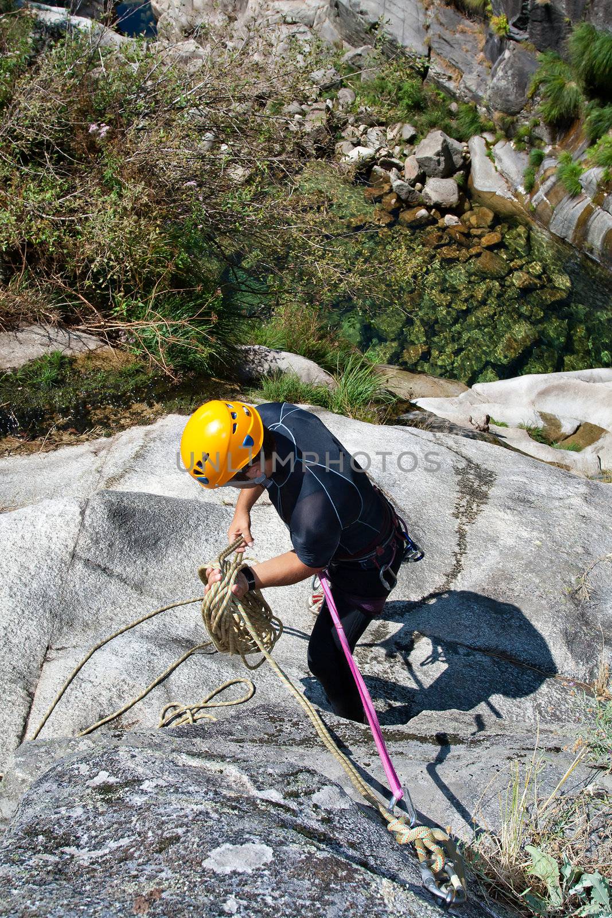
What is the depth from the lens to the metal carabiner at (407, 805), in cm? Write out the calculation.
Edges: (390, 798), (417, 820)
Real span across the line of sight: about 9.8 cm
Apparent span = sqrt((417 - 390)^2 + (820 - 798)^2) = 35 px
Focal length: about 670 px
Depth = focal length * real span / apparent span = 670 * 9.8 / 35 = 187.6 cm
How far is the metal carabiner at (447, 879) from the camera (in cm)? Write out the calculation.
Edges: (450, 837), (450, 909)
Real span across the line of sight: about 17.3 cm
Apparent span = 909 - 837 = 72 px
Depth = focal length * real span / apparent span = 670 * 17.3 / 72 = 161.0 cm
